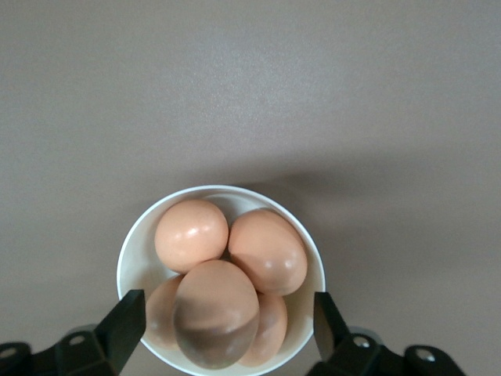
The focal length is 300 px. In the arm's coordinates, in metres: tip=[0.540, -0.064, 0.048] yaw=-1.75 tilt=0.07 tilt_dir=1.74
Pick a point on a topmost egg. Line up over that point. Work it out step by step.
Topmost egg: at (215, 313)
Spot straight below the gripper: (232, 299)
Offset right in the picture ≈ -0.006 m
Offset up in the picture ≈ 0.003 m
Picture right, in the arm's axes = (cos(yaw), sin(yaw)) = (cos(-1.75), sin(-1.75)) = (-0.178, -0.984)
Picture up, in the arm's axes = (-sin(yaw), cos(yaw)) = (0.984, -0.178)
Move = offset right × picture right + offset up × picture up = -0.006 × (-0.178, -0.984) + 0.003 × (0.984, -0.178) = (0.004, 0.005) m
Target = tip + move = (0.540, -0.064) + (0.004, 0.005) = (0.544, -0.059) m
Length of the move = √(0.004² + 0.005²) = 0.006 m
Lined up to begin with (within 0.02 m)? 0.006 < 0.02, so yes
